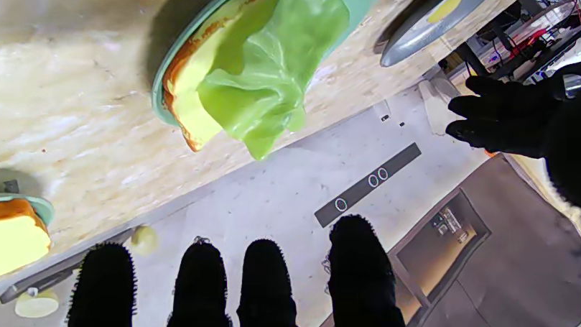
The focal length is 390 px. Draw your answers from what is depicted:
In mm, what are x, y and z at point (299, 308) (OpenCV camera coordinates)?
(16, 252, 681)

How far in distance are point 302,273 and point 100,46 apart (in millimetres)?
588

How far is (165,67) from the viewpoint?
8.31 inches

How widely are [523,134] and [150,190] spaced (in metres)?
0.41

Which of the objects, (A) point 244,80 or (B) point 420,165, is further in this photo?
(B) point 420,165

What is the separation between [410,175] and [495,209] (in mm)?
285

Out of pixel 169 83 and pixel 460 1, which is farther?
pixel 460 1

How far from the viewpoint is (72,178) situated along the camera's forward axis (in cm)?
32.8

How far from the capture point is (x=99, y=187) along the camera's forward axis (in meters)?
0.38

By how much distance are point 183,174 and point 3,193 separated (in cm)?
27.6

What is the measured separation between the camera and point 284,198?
0.76 m

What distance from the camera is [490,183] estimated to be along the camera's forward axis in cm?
107.8

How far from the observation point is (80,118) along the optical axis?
0.25 metres

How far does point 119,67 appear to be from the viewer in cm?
22.5

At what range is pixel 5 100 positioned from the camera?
0.642 feet

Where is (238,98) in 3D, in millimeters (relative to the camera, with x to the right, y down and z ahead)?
(-31, -39, 232)

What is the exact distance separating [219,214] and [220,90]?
0.48 m

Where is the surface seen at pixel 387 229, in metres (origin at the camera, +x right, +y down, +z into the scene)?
(0.210, 0.143, 0.850)

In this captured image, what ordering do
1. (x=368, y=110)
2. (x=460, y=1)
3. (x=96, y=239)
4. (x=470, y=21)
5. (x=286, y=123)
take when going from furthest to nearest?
(x=368, y=110) > (x=470, y=21) > (x=96, y=239) > (x=460, y=1) > (x=286, y=123)

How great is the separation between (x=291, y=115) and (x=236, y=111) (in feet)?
0.14

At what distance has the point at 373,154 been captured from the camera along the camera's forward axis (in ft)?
3.04

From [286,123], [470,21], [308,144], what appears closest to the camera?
[286,123]

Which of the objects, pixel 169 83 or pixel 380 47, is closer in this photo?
pixel 169 83
